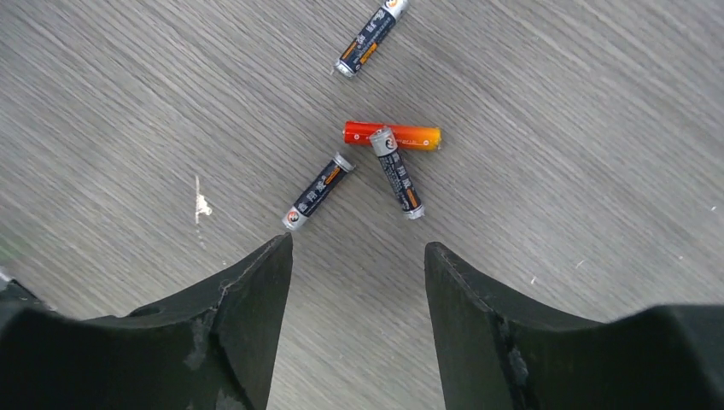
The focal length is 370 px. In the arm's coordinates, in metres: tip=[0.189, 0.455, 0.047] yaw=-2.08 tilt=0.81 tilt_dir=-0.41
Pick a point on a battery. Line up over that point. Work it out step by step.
Battery: pixel (383, 141)
Where the gripper would land: (364, 236)
Gap right in the image ≈ 0.010 m
Gap up in the image ≈ 0.044 m
Image right, in the arm's axes = (cos(yaw), sin(yaw)) = (cos(-2.08), sin(-2.08)) = (-0.487, -0.873)
Image up, in the arm's axes = (-sin(yaw), cos(yaw)) = (0.873, -0.487)
Move = gap right × image right + gap up × image up = 0.010 × (-0.487, -0.873) + 0.044 × (0.873, -0.487) = (0.034, -0.030) m
Goal = tip + move = (0.189, 0.455) + (0.034, -0.030) = (0.223, 0.425) m
Distance to move = √(0.034² + (-0.030)²) = 0.045 m
Lined up before moving (within 0.02 m)? 0.045 ≥ 0.02, so no
